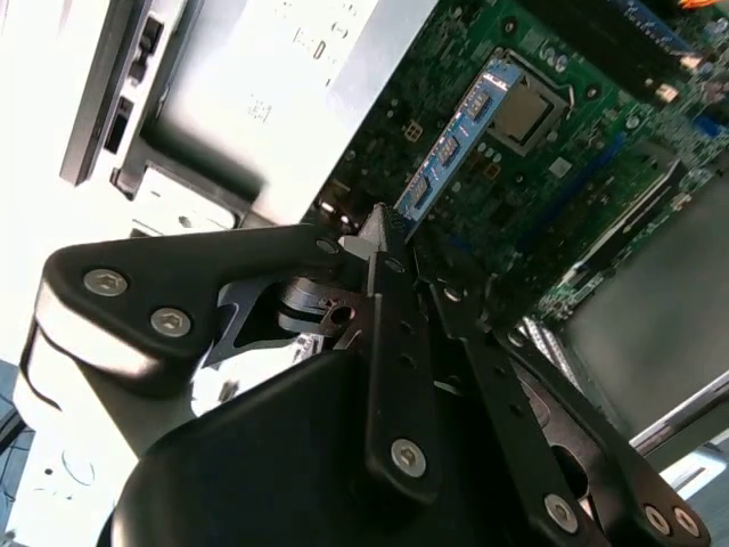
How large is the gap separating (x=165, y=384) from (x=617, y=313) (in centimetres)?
37.1

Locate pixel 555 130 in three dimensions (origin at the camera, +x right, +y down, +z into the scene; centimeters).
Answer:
(14.0, -10.1, 32.6)

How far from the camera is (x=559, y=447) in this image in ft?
0.337

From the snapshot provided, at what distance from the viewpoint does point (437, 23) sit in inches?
11.70

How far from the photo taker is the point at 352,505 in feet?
0.206

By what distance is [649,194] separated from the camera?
0.275m

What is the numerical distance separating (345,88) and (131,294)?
0.141 meters

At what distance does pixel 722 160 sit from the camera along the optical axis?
1.060ft

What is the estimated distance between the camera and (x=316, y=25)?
0.176 metres

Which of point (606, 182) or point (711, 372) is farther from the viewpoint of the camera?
point (606, 182)

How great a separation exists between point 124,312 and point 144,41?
0.477 feet

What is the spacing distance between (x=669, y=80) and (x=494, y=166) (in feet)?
0.401

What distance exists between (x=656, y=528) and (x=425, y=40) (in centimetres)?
30.1

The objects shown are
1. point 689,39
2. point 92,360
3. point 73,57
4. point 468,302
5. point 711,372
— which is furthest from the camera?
point 689,39

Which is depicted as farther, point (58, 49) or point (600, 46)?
point (600, 46)

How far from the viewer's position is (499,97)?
0.144 metres

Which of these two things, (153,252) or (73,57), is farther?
(73,57)

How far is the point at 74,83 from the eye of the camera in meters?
0.179

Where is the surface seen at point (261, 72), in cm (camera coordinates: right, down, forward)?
(-4.2, -8.1, 18.5)

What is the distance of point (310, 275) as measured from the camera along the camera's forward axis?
0.361 ft

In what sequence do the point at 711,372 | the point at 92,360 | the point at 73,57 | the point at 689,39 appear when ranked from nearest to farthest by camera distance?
1. the point at 92,360
2. the point at 73,57
3. the point at 711,372
4. the point at 689,39

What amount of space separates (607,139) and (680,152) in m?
0.056

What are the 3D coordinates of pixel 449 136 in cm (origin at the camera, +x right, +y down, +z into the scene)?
(3.1, -4.8, 16.1)
